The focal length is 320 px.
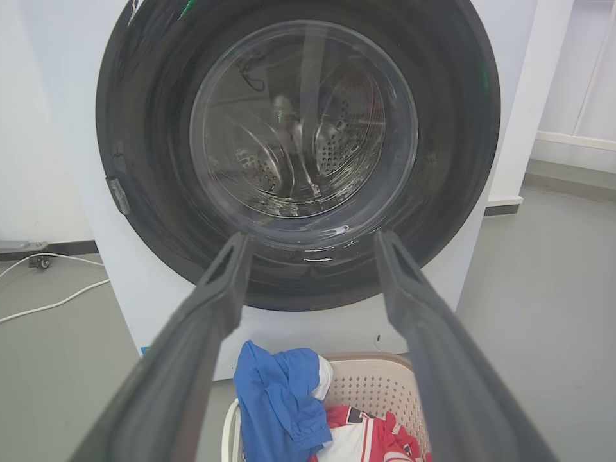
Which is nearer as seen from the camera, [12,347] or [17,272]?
[12,347]

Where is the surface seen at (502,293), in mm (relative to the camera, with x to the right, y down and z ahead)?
(563, 182, 894)

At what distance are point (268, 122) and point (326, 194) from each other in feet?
0.481

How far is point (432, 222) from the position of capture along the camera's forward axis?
460 mm

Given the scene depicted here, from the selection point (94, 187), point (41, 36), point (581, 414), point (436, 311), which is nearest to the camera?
point (436, 311)

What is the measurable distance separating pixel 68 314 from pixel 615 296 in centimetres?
154.5

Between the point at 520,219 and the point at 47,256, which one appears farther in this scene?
the point at 520,219

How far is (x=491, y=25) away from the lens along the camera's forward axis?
380 mm

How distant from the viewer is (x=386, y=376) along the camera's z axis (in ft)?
1.793

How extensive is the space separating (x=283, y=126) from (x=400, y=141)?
0.171 m

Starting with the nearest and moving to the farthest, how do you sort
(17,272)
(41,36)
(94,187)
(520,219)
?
(41,36) → (94,187) → (17,272) → (520,219)

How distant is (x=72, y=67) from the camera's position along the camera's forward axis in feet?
1.147

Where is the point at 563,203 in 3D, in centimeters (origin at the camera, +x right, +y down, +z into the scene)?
(116.6, -12.7, 137.3)

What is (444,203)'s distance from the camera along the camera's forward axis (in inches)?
17.58

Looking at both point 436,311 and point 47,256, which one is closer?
point 436,311

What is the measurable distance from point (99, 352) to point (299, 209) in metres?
0.623

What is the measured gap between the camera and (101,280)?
0.984 meters

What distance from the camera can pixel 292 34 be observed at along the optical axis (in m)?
0.363

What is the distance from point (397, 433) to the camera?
51.3 centimetres

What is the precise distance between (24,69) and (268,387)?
101.3 cm

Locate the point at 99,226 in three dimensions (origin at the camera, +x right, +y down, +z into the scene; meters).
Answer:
(-0.295, -0.006, 0.449)

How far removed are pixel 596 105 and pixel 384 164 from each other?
1.635 meters

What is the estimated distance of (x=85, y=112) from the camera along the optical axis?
37.3 centimetres
